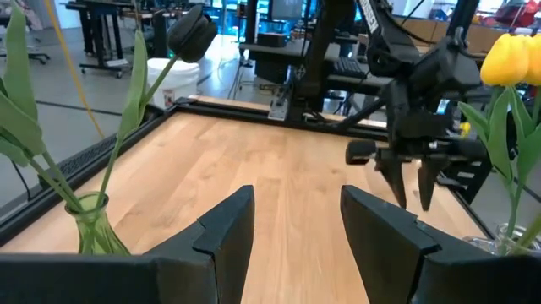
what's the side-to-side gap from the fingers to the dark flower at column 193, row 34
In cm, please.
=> Left 8.0 centimeters
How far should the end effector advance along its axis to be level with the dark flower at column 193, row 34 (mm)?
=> 164 millimeters
